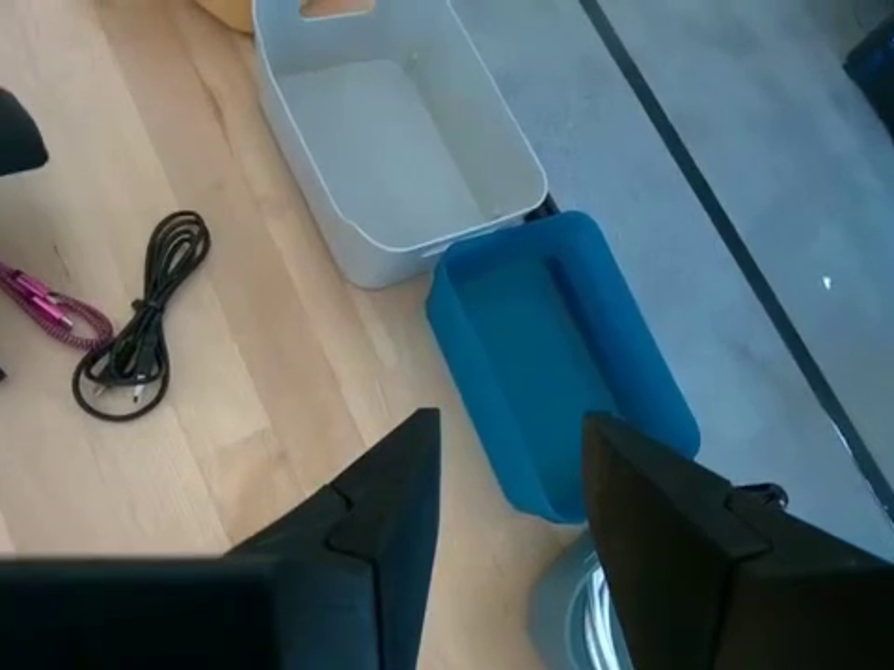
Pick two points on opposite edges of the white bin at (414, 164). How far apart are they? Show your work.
True size ≈ 14.7 cm
Edges: (290, 162), (479, 61)
Size in the image = √((479 - 290)² + (162 - 61)²) = 214 px
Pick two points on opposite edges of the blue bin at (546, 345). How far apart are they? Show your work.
True size ≈ 13.6 cm
Edges: (468, 409), (644, 320)
Size in the image = √((644 - 468)² + (409 - 320)²) = 197 px
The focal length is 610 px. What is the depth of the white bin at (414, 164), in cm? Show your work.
Distance = focal length × true size / size in the image = 610 × 14.7 / 214 = 41.9 cm
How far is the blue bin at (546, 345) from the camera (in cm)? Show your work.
Distance = focal length × true size / size in the image = 610 × 13.6 / 197 = 42.1 cm
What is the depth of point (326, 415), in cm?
38.4
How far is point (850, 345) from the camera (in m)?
1.808
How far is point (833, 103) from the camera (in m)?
2.192
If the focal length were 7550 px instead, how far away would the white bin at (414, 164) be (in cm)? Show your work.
Distance = focal length × true size / size in the image = 7550 × 14.7 / 214 = 518.6 cm
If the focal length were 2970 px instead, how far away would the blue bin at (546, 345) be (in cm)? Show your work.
Distance = focal length × true size / size in the image = 2970 × 13.6 / 197 = 205.0 cm
